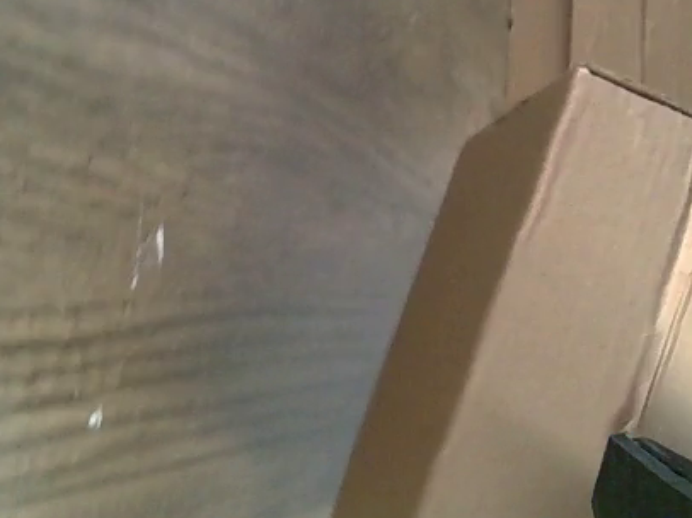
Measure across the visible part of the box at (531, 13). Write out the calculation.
Actual size ≈ 4.6 cm
Endpoints: (511, 12), (569, 15)
Size in pixels = √((569 - 511)² + (15 - 12)²) = 58 px
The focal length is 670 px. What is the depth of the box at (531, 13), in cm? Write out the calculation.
Distance from the camera = focal length · actual size / size in pixels = 670 · 4.6 / 58 = 53.1 cm
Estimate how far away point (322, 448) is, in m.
0.345
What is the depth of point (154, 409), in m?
0.243
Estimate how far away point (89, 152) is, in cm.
21.4
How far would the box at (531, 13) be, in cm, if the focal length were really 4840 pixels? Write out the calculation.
Distance from the camera = focal length · actual size / size in pixels = 4840 · 4.6 / 58 = 383.9 cm
